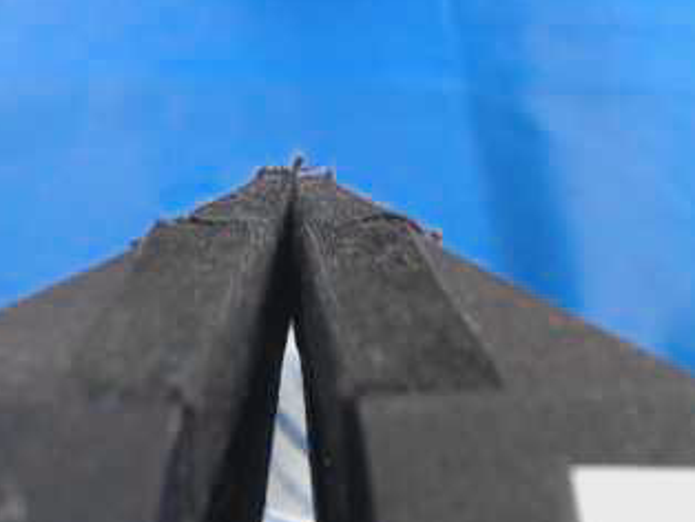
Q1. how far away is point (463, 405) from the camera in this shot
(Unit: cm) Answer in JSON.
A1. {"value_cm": 9.3}

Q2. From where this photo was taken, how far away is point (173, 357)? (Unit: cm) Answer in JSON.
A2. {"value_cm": 10.2}

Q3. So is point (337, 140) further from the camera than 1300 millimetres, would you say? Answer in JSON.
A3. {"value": false}

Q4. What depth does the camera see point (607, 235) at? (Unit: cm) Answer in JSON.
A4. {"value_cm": 63.1}

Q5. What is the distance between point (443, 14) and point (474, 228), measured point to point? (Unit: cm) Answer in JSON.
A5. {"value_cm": 17.8}

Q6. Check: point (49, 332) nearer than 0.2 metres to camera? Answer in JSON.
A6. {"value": true}

